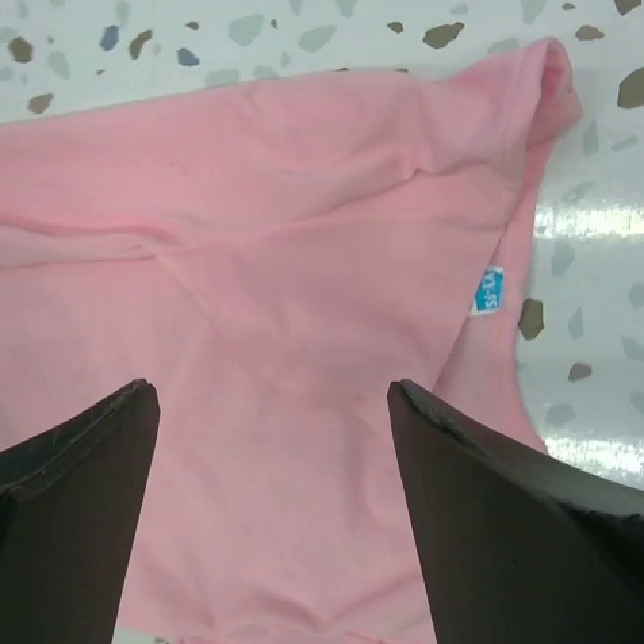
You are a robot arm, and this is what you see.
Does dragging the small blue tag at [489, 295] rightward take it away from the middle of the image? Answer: yes
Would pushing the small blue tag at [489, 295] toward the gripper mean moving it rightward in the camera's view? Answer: no
